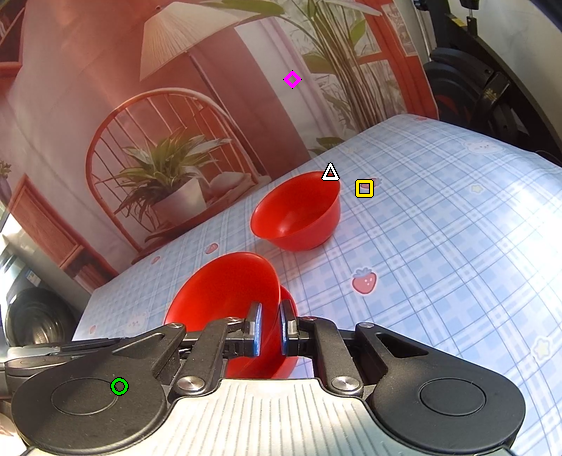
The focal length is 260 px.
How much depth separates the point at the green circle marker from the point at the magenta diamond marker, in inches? 17 inches.
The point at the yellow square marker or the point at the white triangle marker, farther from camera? The point at the white triangle marker.
